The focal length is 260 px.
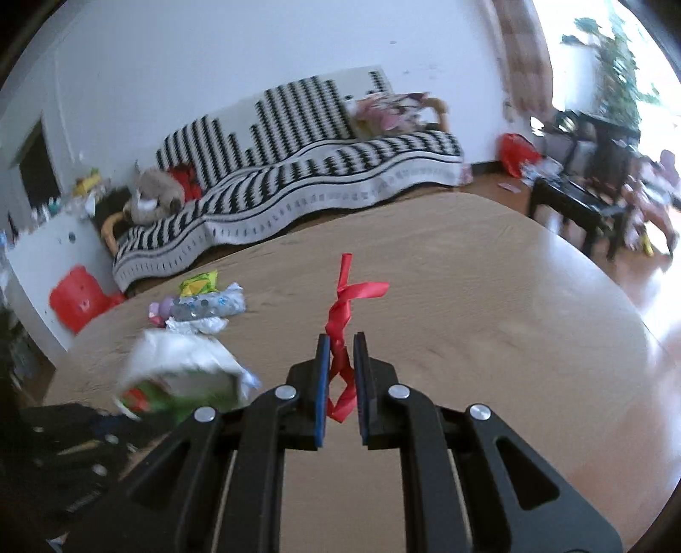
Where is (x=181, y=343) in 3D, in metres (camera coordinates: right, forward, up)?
(-0.093, 0.128, -0.037)

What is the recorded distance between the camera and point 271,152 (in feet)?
4.123

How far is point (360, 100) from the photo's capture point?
1204 mm

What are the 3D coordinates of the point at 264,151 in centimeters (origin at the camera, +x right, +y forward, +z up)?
(-41.9, 125.3, 69.3)

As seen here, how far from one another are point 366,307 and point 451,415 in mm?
230

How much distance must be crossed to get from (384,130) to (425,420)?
1190 mm

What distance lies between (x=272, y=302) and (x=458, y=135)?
191.7 centimetres

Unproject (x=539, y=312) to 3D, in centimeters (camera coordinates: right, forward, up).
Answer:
(21.6, 22.4, -3.6)

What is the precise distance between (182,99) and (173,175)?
0.537 m

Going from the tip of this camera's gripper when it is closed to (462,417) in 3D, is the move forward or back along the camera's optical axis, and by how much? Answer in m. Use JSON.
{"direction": "back", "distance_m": 0.057}

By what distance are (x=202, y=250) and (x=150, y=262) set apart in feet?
0.905

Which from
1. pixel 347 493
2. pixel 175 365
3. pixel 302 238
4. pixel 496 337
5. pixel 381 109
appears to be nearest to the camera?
pixel 175 365

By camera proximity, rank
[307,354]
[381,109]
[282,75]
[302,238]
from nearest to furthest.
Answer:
[307,354]
[302,238]
[381,109]
[282,75]

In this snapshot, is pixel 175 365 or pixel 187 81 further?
pixel 187 81

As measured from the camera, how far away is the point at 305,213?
939mm

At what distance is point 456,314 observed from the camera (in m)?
0.262

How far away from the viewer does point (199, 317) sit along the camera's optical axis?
324 mm

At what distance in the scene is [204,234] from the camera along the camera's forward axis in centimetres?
90.3

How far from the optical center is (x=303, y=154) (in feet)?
4.149

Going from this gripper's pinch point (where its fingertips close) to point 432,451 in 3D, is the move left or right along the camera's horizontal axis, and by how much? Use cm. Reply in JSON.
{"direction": "right", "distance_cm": 2.2}

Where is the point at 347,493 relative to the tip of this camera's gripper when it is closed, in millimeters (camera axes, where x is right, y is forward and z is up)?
(3, 17, -123)

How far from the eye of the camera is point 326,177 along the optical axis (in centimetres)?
89.5

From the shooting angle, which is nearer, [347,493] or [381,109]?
[347,493]

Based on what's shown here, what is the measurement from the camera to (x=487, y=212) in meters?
0.418

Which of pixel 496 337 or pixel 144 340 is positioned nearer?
pixel 144 340

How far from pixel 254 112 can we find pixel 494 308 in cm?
150.8

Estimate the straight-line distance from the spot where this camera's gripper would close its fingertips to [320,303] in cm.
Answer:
20.7
